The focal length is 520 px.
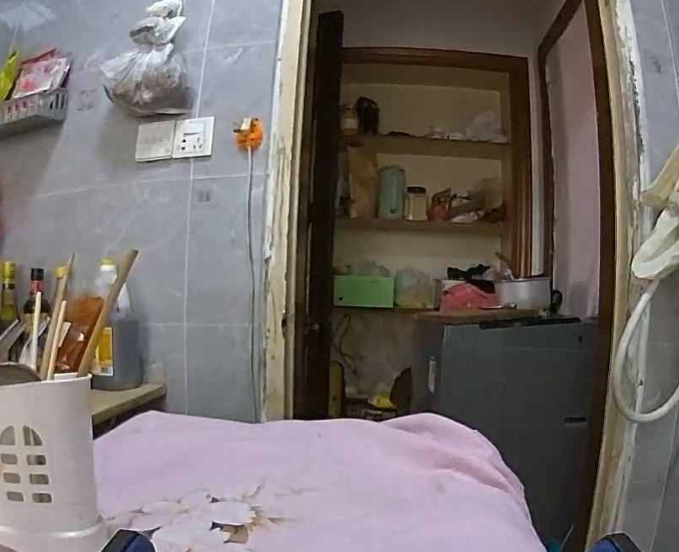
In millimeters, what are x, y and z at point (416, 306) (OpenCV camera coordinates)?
(327, 127, 2183)

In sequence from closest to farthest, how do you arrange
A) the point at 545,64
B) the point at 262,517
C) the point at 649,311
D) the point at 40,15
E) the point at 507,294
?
the point at 262,517 → the point at 649,311 → the point at 40,15 → the point at 507,294 → the point at 545,64

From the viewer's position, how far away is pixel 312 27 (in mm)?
1106

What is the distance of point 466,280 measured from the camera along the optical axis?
2.15 metres

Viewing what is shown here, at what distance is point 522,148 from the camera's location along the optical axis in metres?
2.16

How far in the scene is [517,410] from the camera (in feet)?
4.21

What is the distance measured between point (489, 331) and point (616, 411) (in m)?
0.42

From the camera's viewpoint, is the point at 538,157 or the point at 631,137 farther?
the point at 538,157

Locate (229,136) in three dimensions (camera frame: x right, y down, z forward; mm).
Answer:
(-221, -288, 1011)

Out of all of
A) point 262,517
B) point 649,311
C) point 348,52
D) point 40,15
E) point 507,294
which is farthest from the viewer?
point 348,52

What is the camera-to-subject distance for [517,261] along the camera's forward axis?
2.13m

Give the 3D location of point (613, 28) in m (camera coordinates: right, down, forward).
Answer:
(0.601, -0.605, 0.973)

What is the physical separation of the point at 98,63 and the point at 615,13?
116.9 centimetres

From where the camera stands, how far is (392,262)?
230.6 cm

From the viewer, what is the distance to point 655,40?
3.053ft

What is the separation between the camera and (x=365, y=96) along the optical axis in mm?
2358

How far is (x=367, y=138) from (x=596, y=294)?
4.094 ft

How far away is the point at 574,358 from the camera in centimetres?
129.6

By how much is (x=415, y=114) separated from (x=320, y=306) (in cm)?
108.3

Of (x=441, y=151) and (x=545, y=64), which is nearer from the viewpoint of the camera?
(x=545, y=64)

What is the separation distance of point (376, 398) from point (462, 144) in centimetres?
120.2

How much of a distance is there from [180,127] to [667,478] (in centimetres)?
125.4

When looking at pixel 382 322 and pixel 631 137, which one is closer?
pixel 631 137
